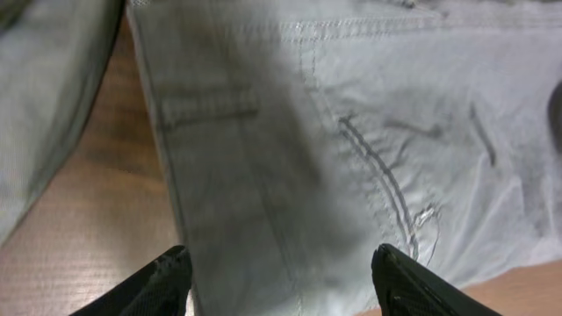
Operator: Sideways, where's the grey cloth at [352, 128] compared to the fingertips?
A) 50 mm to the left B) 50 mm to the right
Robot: B
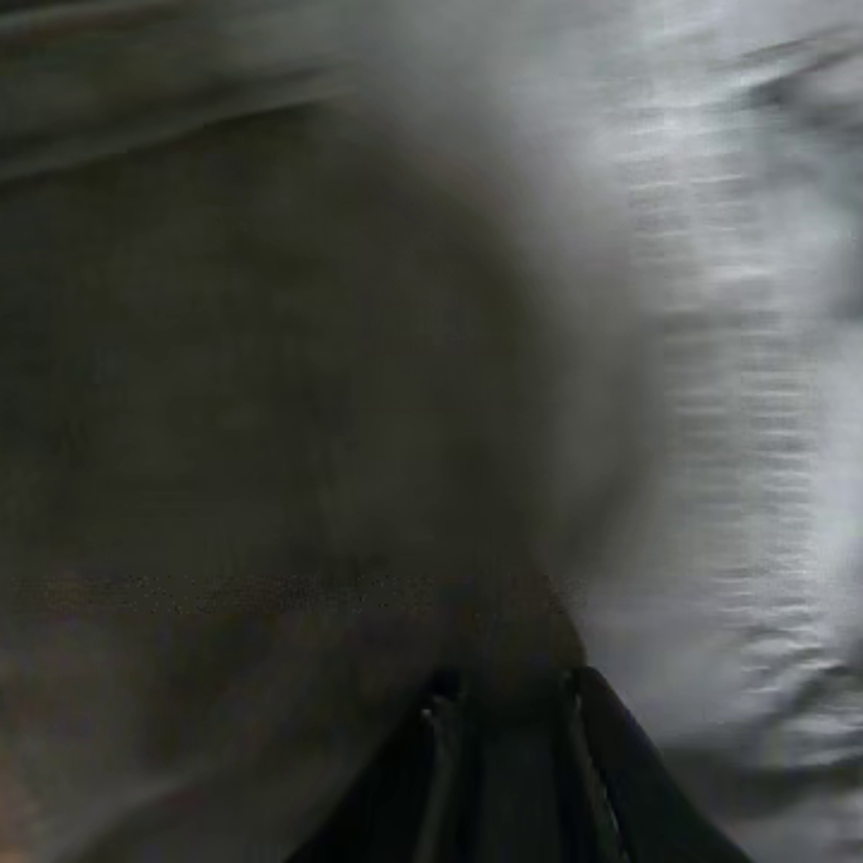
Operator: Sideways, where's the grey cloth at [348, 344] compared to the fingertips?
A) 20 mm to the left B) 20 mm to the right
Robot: A
